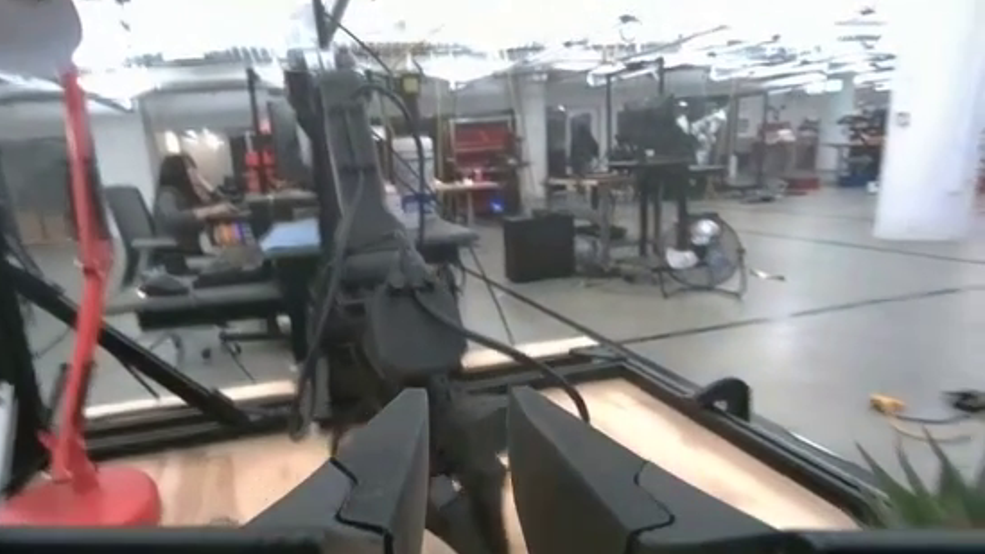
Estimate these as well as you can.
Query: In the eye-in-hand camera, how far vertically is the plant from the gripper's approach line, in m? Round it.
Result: down: 0.17 meters
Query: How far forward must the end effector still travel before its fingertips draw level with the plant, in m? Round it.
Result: 0.18 meters
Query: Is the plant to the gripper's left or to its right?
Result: right
